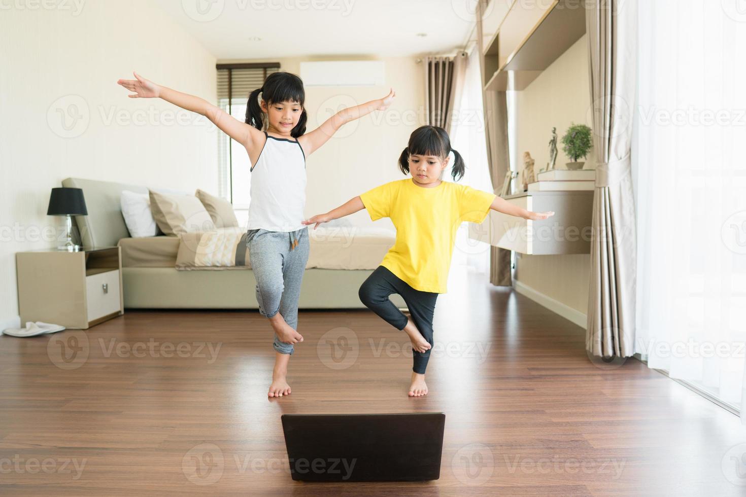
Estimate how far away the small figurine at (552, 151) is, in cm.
330.9
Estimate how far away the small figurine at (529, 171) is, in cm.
378.5
